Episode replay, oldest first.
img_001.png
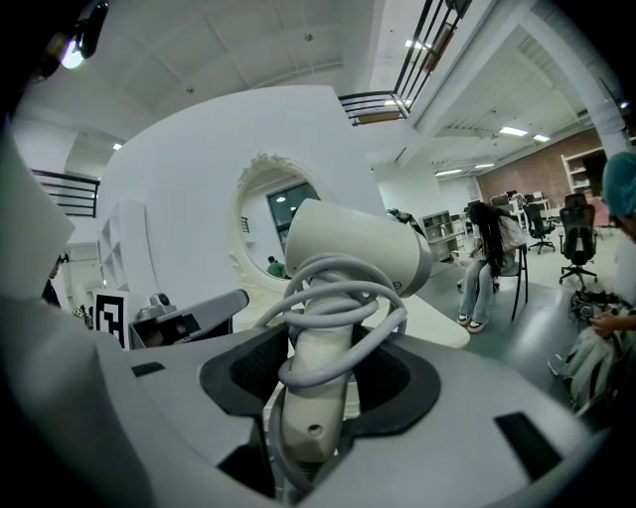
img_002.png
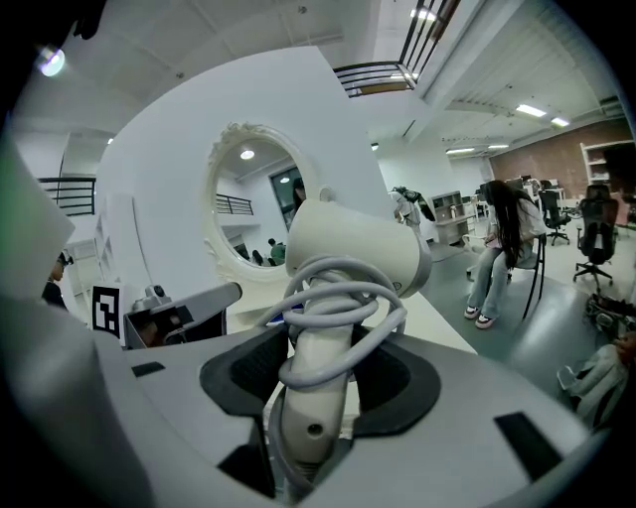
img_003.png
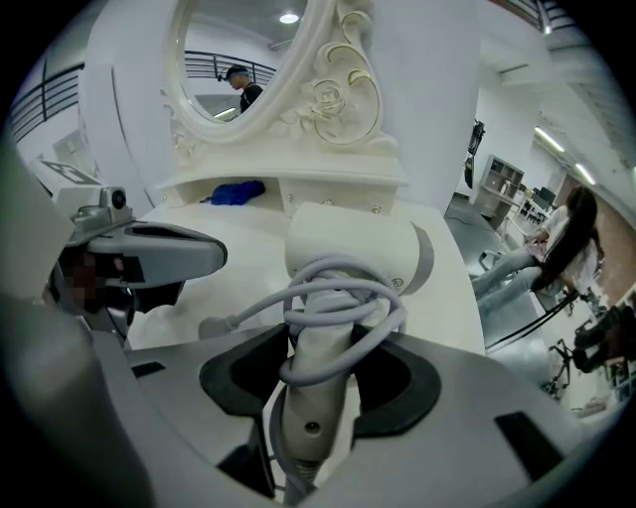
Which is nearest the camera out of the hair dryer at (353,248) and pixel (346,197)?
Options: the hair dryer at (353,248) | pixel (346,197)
the hair dryer at (353,248)
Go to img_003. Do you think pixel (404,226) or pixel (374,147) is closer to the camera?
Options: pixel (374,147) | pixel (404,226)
pixel (404,226)
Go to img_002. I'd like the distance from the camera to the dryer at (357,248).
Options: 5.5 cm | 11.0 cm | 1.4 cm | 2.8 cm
11.0 cm
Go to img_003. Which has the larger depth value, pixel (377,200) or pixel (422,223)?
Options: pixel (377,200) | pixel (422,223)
pixel (422,223)
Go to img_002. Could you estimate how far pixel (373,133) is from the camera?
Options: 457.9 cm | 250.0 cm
250.0 cm
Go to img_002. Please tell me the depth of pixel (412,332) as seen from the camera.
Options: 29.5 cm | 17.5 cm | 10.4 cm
29.5 cm
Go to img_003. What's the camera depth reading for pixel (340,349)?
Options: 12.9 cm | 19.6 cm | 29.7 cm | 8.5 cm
8.5 cm
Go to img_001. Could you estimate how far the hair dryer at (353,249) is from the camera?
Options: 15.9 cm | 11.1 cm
11.1 cm
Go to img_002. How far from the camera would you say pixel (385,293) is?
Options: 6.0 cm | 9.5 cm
9.5 cm
